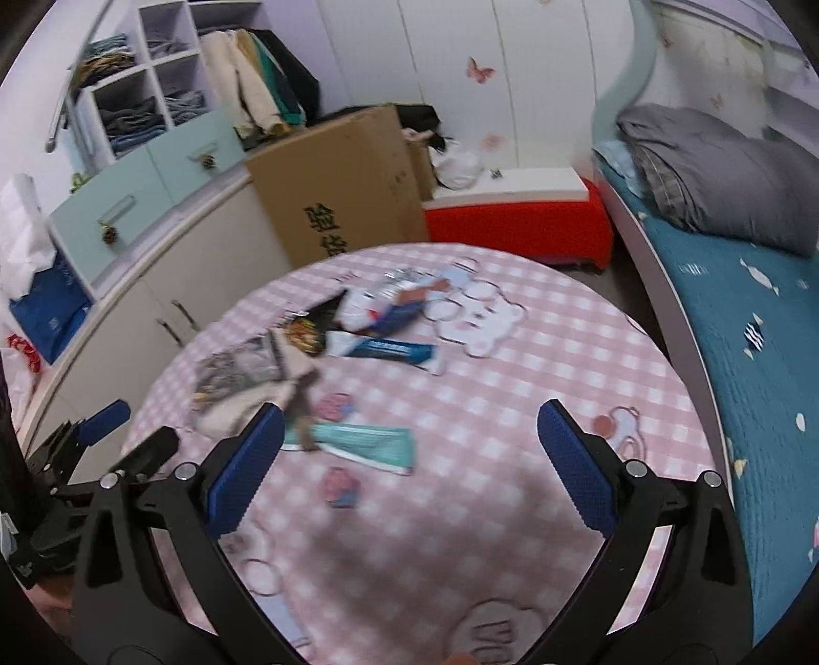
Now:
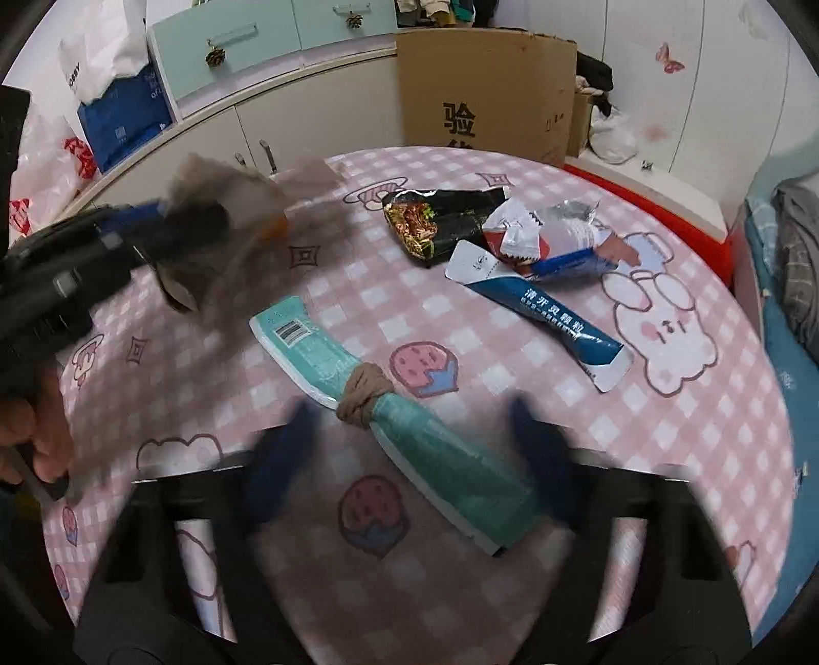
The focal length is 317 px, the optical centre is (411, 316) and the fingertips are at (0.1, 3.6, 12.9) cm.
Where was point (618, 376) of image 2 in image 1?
[440, 362]
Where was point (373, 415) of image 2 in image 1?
[317, 439]
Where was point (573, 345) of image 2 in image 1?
[408, 359]
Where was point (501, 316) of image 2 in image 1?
[366, 362]
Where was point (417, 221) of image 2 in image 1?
[303, 331]
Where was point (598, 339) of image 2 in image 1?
[415, 350]
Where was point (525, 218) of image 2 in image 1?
[362, 300]
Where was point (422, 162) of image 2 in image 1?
[297, 286]
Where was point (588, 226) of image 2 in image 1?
[399, 286]
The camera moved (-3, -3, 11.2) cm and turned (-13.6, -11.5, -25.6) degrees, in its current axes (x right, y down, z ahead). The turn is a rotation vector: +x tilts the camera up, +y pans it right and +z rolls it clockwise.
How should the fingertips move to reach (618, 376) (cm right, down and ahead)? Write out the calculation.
Match in image 1: (440, 362)
Lens distortion: too large to triangulate
Depth ≈ 11.8 cm
Right of the camera ≈ 9.2 cm
Down from the camera ≈ 2.7 cm
From the fingertips = (right, down, depth) − fingertips = (9.2, 2.7, 11.8) − (0.1, 3.6, 12.9) = (9.1, -0.9, -1.1) cm
Is that point where the fingertips would close? no
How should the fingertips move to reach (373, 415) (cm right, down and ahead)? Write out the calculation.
Match in image 1: (317, 439)
Lens distortion: small
Without the rotation = (317, 439) rotated by (13.6, 11.5, 25.6) degrees = (360, 323)
Disparity in y = 323 − 415 = -92 px
Pixels from centre = 323 − 316 = 7 px
Depth = (focal length × move down − pixels from centre × move ahead) / disparity = (317 × (-3) − 7 × 11.2) / (-92) = (-951 − 78.4) / (-92) = -1029.4 / (-92) = 11.2 cm
Right of the camera = (x − centre x) × depth / focal length = (373 − 411) × 11.2 / 317 = -1.3 cm
Down from the camera = (y − centre y) × depth / focal length = (415 − 316) × 11.2 / 317 = 3.5 cm
From the fingertips = (right, down, depth) − fingertips = (-1.3, 3.5, 11.2) − (0.1, 3.6, 12.9) = (-1.4, -0.1, -1.7) cm
Is that point where the fingertips would close? yes
